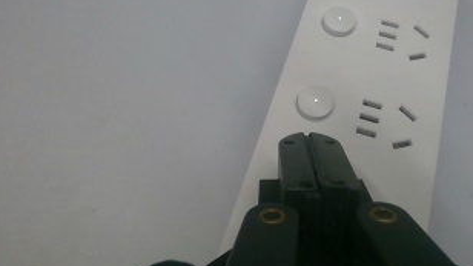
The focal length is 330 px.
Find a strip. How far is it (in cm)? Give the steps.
Pixel: (386, 63)
Edges: (274, 95), (443, 118)
Apparent span = √((443 - 274)² + (118 - 95)²) = 171 px
Actual span ≈ 6.6 cm
Depth = focal length · actual span / apparent span = 330 · 6.6 / 171 = 12.7 cm
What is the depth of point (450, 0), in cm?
14.9
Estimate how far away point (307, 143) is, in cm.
9.8
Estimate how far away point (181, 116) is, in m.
0.159
